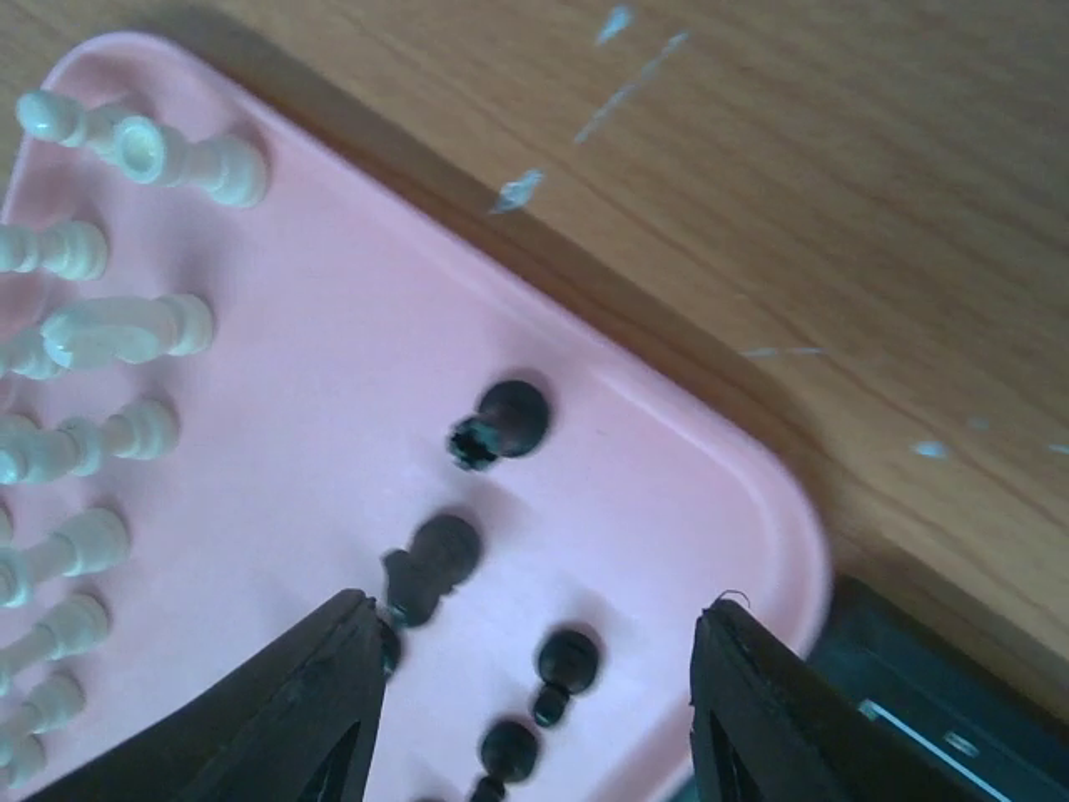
Estimate depth: the dark pawn near <443, 555>. Give it in centimetres. 15.2 cm
Grasp planning: width of the black pawn near <570, 659>? Give it in centimetres. 1.3 cm
Find the distance between the black pawn near <570, 659> and the pink tray near <369, 326>. Give it in centimetres. 9.3 cm
Depth estimate for the pink tray, please. Give it in centimetres. 15.8 cm
